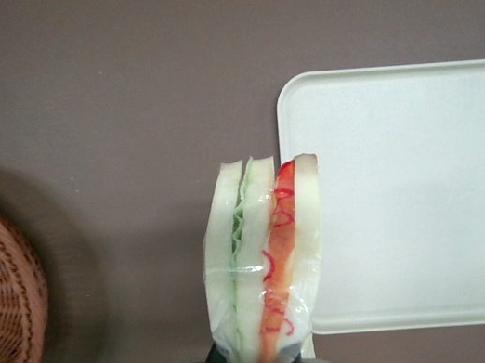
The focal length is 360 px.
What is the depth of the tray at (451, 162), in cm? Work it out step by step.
Actual span ≈ 27.0 cm
Edges: (428, 64), (447, 325)
Apparent span = sqrt((447 - 428)^2 + (325 - 64)^2) = 262 px
Distance = focal length * actual span / apparent span = 360 * 27.0 / 262 = 37.1 cm
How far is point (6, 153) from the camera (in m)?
0.367
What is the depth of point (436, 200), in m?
0.368
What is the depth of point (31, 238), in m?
0.381
